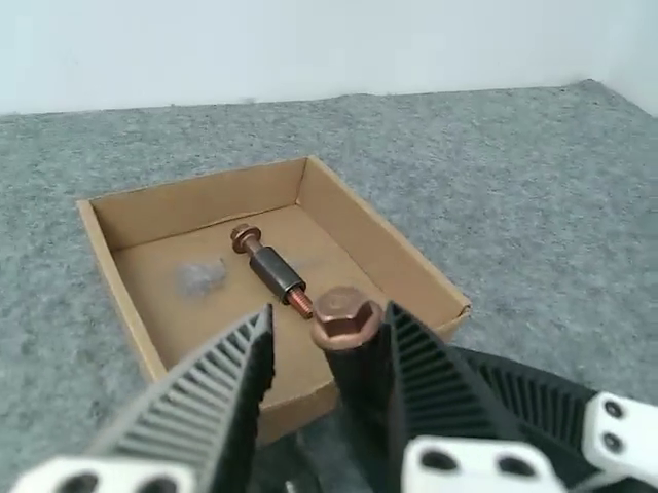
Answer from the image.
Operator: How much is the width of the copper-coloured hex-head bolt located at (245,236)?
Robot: 15 millimeters
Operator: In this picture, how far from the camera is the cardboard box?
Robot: 266 millimeters
